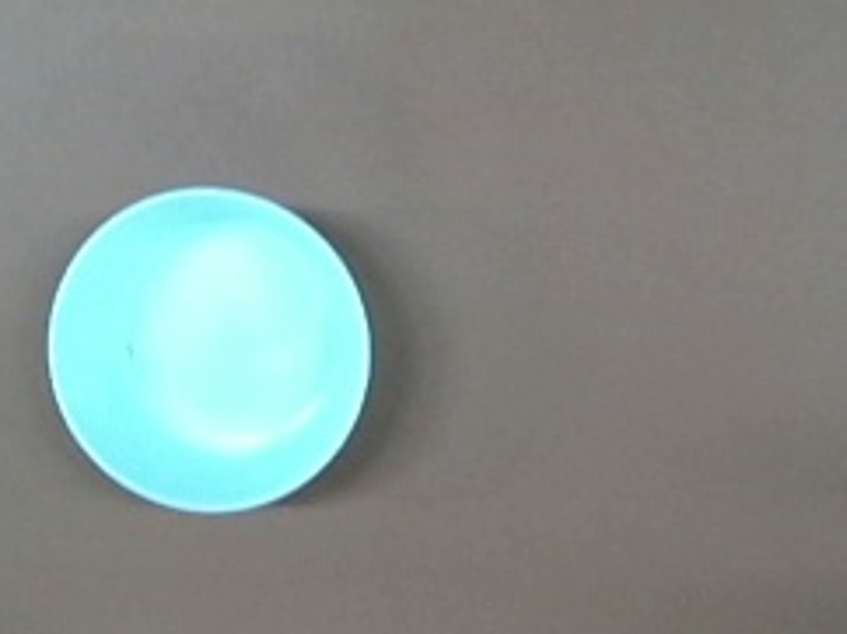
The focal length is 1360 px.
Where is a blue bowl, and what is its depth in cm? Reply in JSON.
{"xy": [211, 355], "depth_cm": 54.0}
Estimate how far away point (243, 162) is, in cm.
53.6
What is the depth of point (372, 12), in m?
0.53
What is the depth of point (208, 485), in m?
0.52
